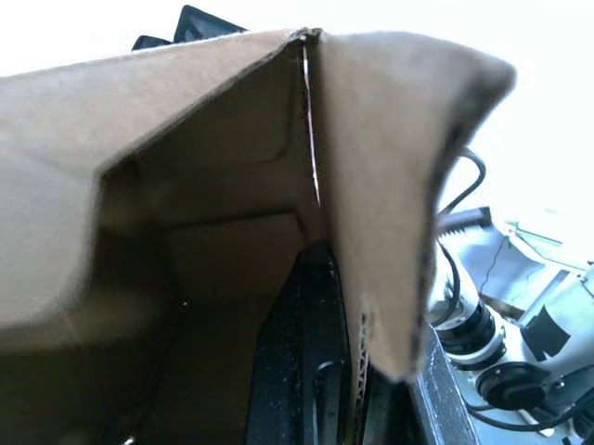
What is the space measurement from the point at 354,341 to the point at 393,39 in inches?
1.96

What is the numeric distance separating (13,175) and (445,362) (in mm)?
85

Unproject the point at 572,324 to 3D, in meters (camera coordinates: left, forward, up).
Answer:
(-0.235, 0.312, -0.089)

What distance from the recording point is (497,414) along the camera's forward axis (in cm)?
35.1

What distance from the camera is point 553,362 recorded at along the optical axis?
1.036 feet

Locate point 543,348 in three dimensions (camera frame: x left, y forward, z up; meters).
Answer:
(-0.218, 0.324, -0.113)

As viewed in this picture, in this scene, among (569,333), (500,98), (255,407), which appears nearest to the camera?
(500,98)

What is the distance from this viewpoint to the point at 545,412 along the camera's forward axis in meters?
0.323

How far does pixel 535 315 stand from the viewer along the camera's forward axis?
1.135ft

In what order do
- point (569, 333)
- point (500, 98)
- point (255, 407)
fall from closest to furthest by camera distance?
1. point (500, 98)
2. point (255, 407)
3. point (569, 333)

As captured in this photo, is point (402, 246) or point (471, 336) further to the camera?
point (471, 336)

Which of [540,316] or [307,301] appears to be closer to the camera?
[307,301]

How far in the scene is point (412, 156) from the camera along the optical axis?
4.7 centimetres

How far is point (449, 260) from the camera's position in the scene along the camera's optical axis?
0.298 meters

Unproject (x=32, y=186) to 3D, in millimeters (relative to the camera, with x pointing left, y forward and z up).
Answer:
(48, 65, 6)

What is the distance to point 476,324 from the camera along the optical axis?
1.019ft

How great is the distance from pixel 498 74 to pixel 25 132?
0.080 metres

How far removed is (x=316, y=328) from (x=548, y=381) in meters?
0.352

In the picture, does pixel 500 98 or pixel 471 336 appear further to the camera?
pixel 471 336

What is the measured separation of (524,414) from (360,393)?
0.370 meters

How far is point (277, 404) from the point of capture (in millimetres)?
56

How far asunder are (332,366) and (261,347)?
1.2 centimetres

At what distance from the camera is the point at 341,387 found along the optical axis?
62mm
